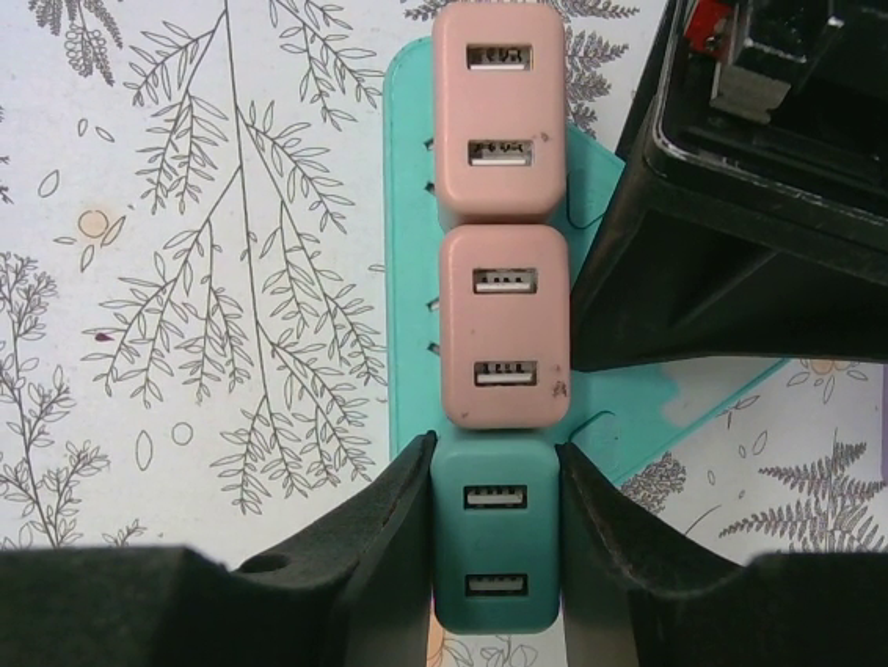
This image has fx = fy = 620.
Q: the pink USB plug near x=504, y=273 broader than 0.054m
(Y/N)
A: N
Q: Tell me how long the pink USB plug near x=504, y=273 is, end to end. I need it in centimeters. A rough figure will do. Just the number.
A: 4
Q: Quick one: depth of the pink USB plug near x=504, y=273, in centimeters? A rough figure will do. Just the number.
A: 12
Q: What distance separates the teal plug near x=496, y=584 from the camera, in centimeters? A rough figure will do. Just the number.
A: 12
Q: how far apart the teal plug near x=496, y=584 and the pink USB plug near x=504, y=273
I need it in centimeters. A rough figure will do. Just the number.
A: 6
